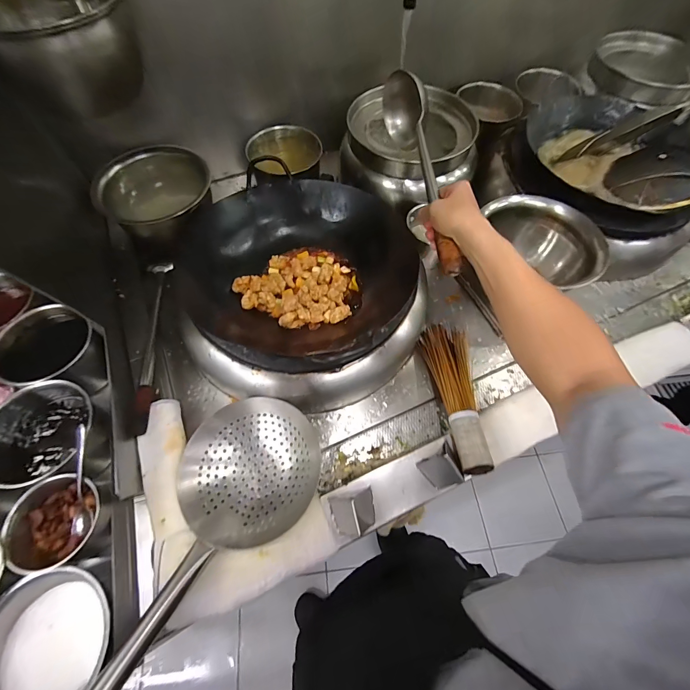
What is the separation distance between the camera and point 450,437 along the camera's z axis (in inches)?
23.23

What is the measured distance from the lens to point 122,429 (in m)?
0.546

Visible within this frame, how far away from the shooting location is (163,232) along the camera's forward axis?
760 millimetres

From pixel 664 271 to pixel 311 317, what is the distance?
88.5 centimetres

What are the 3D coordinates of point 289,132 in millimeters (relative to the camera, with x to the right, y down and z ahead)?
(-146, -555, 862)

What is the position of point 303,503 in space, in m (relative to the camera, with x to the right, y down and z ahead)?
(-0.068, 0.258, 0.536)

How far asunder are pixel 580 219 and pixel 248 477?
2.790 ft

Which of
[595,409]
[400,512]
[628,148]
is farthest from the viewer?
[628,148]

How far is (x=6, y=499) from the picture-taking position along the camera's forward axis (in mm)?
491

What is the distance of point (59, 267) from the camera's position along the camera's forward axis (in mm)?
709

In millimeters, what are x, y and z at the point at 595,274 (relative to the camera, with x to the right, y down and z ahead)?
(488, -137, 641)

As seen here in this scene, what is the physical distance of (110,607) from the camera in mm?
435

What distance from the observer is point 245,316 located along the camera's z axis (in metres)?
0.637

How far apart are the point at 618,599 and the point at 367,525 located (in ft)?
1.252

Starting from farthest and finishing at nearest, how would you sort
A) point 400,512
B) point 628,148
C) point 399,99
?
1. point 628,148
2. point 399,99
3. point 400,512

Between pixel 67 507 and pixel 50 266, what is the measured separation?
1.646ft

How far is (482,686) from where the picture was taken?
21.2cm

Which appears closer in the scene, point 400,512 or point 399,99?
point 400,512

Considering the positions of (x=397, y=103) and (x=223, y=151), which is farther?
(x=223, y=151)

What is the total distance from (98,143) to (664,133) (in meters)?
1.382

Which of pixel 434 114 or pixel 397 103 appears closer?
pixel 397 103

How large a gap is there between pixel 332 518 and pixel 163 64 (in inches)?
43.35

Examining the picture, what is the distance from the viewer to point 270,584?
48.4 centimetres
